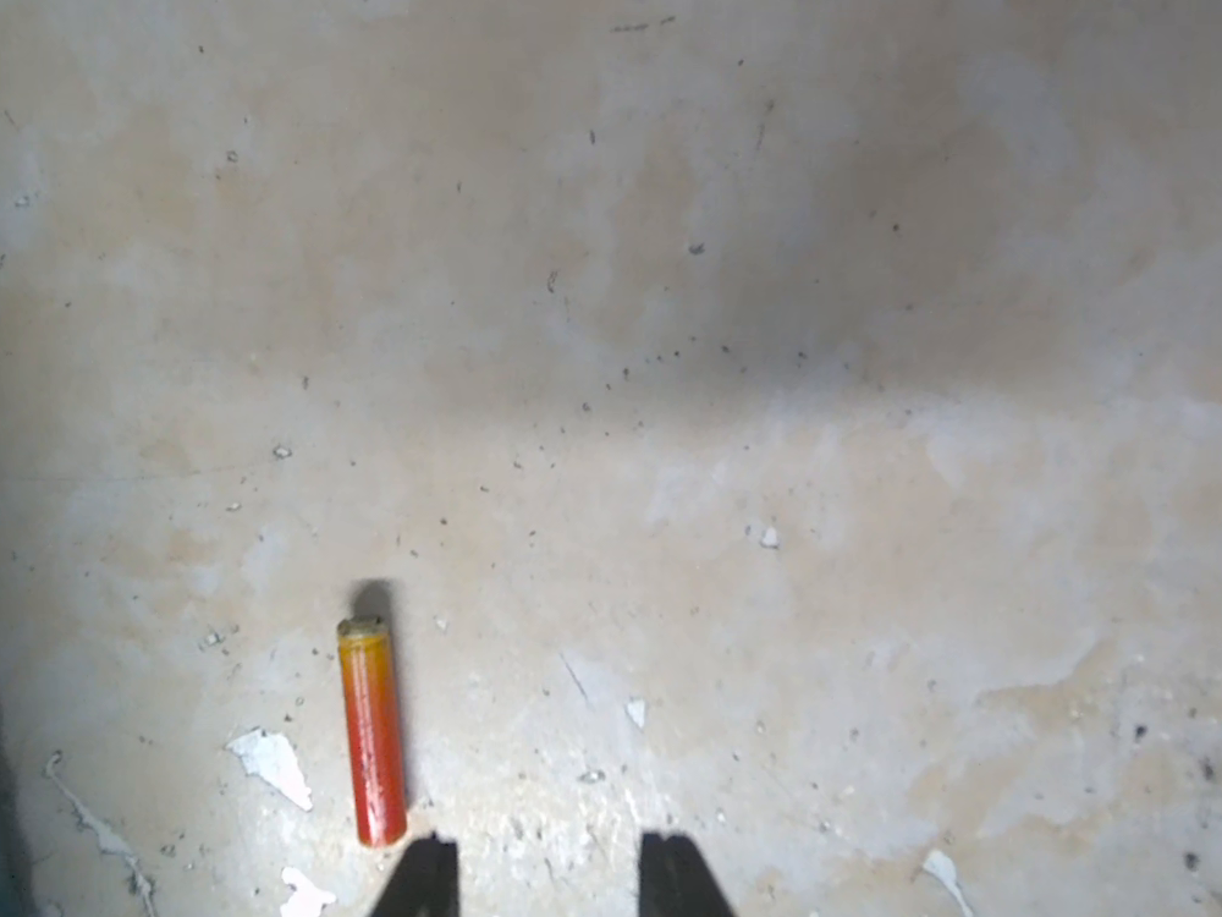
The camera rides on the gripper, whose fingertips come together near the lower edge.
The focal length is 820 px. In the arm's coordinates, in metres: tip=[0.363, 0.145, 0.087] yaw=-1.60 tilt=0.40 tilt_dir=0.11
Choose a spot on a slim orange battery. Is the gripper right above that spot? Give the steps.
Slim orange battery: pixel (369, 685)
Spot straight below the gripper: (535, 657)
Error right in the image ≈ -0.033 m
Error up in the image ≈ -0.003 m
Image right, in the arm's axes = (cos(yaw), sin(yaw)) = (cos(-1.60), sin(-1.60)) = (-0.029, -1.000)
Image up, in the arm's axes = (-sin(yaw), cos(yaw)) = (1.000, -0.029)
Move = error right · image right + error up · image up = -0.033 · (-0.029, -1.000) + (-0.003) · (1.000, -0.029) = (-0.002, 0.033) m
New position = tip + move = (0.363, 0.145) + (-0.002, 0.033) = (0.361, 0.178) m
Distance to move = √((-0.002)² + 0.033²) = 0.033 m
Lined up (within 0.02 m)? 0.033 ≥ 0.02, so no
